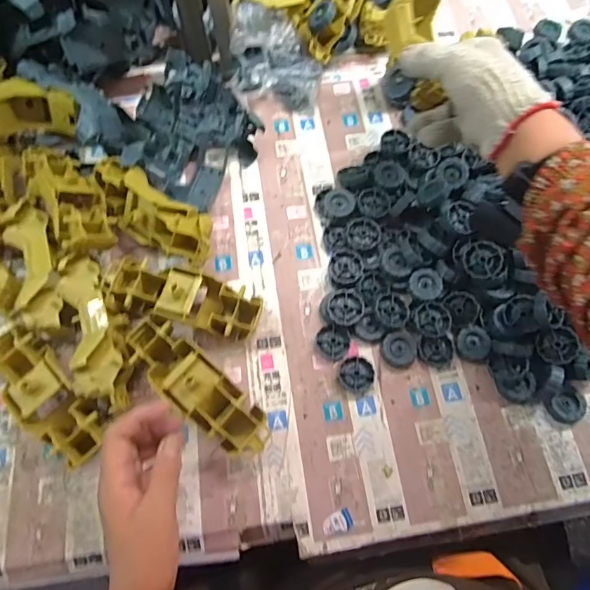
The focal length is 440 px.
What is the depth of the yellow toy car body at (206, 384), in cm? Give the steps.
Endpoints: (133, 324), (261, 451)
Physical size: about 18.6 cm
Size in the image = sqrt((261 - 133)^2 + (451 - 324)^2) = 180 px
Distance = focal length * physical size / size in the image = 440 * 18.6 / 180 = 45.5 cm
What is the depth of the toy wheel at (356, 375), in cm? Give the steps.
Endpoints: (356, 356), (356, 394)
Physical size: about 4.2 cm
Size in the image = 394 - 356 = 38 px
Distance = focal length * physical size / size in the image = 440 * 4.2 / 38 = 48.6 cm
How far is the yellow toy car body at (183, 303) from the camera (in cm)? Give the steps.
Endpoints: (103, 282), (260, 315)
Physical size: about 17.7 cm
Size in the image = sqrt((260 - 103)^2 + (315 - 282)^2) = 160 px
Distance = focal length * physical size / size in the image = 440 * 17.7 / 160 = 48.7 cm
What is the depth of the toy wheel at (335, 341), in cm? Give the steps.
Endpoints: (332, 325), (332, 361)
Physical size: about 4.1 cm
Size in the image = 361 - 325 = 36 px
Distance = focal length * physical size / size in the image = 440 * 4.1 / 36 = 50.1 cm
